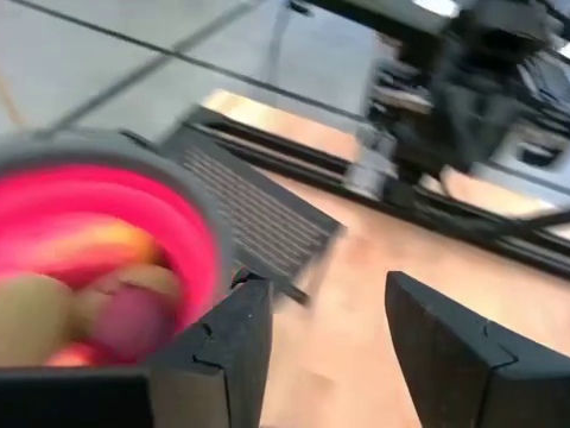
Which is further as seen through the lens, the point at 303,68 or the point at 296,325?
the point at 303,68

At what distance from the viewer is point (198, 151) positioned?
0.423 meters

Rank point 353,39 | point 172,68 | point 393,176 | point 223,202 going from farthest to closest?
point 353,39 > point 172,68 > point 393,176 > point 223,202

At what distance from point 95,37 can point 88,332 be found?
10.069 feet

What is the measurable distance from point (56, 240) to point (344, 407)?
310 mm

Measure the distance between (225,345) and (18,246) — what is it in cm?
22.8

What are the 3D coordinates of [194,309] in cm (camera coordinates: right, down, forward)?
(-5.2, 5.4, 21.9)

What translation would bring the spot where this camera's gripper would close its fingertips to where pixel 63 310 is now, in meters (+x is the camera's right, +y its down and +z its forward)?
(-0.132, 0.032, 0.099)

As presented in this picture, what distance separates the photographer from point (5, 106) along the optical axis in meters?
2.042

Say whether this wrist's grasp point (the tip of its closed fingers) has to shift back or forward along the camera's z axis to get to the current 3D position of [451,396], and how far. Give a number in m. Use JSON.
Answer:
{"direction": "back", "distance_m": 0.040}

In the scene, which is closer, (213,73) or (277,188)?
(277,188)

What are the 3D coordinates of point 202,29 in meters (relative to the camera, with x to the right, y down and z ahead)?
(-0.653, -1.461, 3.051)

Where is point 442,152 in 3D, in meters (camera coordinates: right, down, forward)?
(0.214, -0.083, 0.518)

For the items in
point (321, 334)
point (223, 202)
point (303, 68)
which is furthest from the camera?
point (303, 68)

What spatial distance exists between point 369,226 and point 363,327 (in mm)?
169

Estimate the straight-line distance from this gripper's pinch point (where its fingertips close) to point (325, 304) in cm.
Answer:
37.4

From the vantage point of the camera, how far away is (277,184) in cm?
40.0

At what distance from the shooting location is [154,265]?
27.5 cm

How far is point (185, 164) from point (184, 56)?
257.7cm

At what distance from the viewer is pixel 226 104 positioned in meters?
0.739

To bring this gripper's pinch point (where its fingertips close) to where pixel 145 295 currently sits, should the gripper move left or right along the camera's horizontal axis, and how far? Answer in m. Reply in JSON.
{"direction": "left", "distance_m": 0.087}

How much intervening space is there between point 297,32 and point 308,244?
330.3 cm

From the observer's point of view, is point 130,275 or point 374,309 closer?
point 130,275

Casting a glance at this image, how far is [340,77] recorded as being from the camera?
2818mm

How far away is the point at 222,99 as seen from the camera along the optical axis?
29.54 inches

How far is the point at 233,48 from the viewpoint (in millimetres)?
2892

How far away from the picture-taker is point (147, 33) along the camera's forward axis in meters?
2.856
